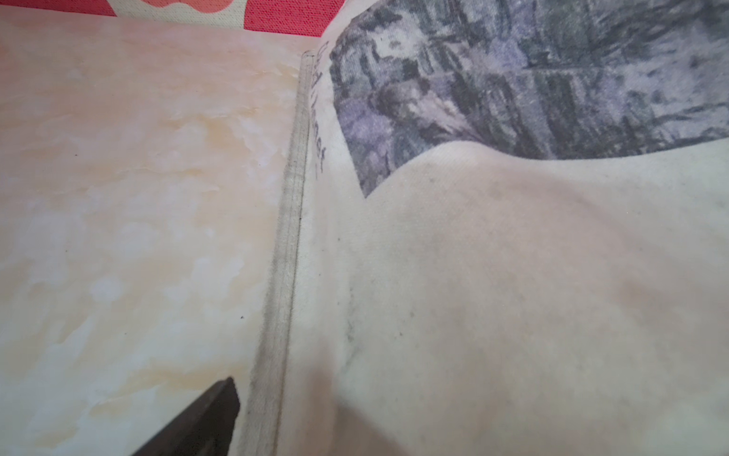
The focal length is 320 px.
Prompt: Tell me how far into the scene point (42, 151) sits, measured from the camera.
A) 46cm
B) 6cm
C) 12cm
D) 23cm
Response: D)

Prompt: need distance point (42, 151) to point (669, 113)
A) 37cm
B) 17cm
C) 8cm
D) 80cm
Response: A)

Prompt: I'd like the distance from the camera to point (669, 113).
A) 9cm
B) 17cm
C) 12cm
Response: C)

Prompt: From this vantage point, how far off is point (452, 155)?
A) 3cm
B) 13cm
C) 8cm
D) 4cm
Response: B)

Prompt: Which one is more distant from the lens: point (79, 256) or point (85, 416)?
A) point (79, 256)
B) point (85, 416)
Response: A)

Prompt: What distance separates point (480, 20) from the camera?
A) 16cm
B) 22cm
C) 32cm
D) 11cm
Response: A)

